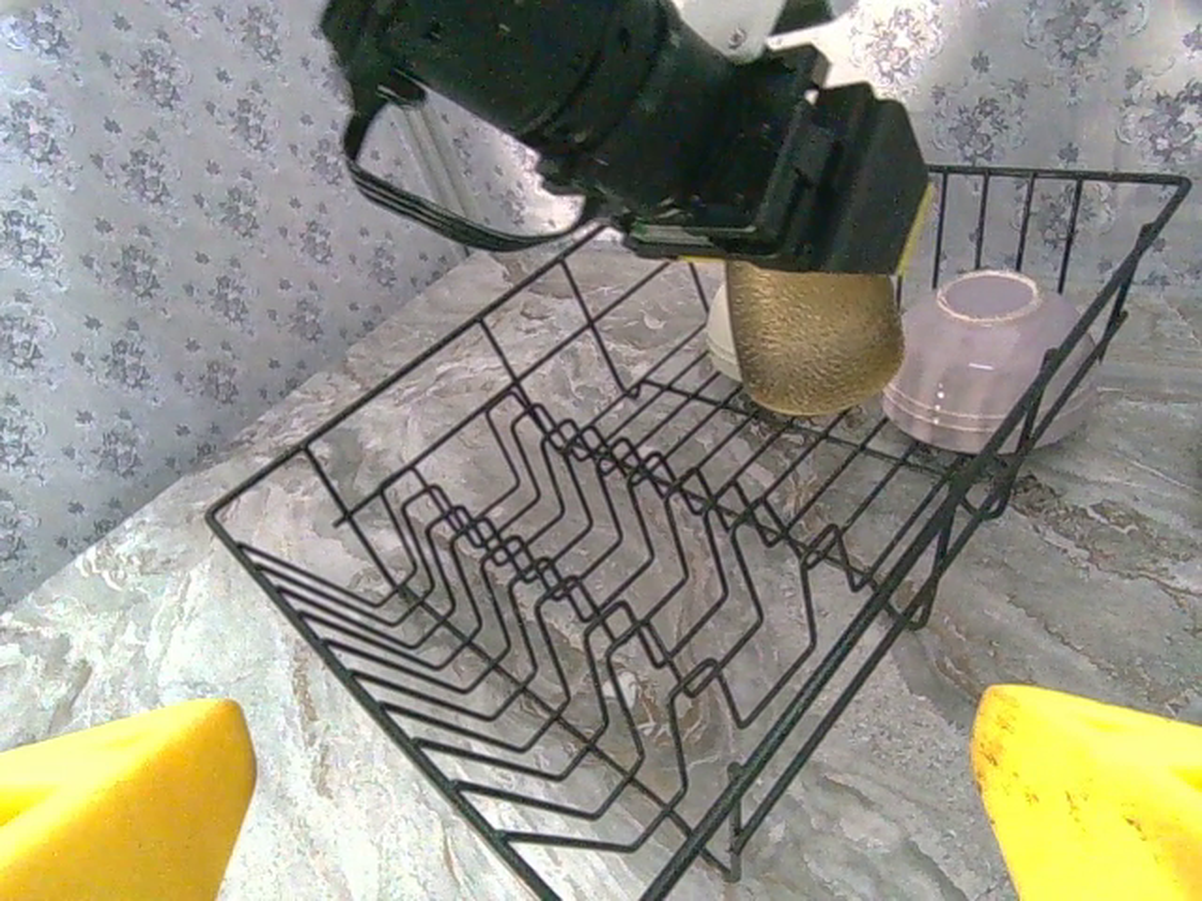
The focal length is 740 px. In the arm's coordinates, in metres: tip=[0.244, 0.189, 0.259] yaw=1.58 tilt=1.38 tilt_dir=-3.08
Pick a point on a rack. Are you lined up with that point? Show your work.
Rack: pixel (607, 590)
Spot straight below the gripper: below the image
Error right in the image: about -0.067 m
Error up in the image: about 0.246 m
Image right, in the arm's axes = (cos(yaw), sin(yaw)) = (cos(1.58), sin(1.58)) = (-0.009, 1.000)
Image up, in the arm's axes = (-sin(yaw), cos(yaw)) = (-1.000, -0.009)
Move = error right * image right + error up * image up = -0.067 * (-0.009, 1.000) + 0.246 * (-1.000, -0.009) = (-0.245, -0.069) m
Goal = tip + move = (0.244, 0.189) + (-0.245, -0.069) = (-0.001, 0.120) m
Distance to move = sqrt((-0.245)^2 + (-0.069)^2) = 0.255 m
Lined up (within 0.02 m)? 0.255 >= 0.02, so no
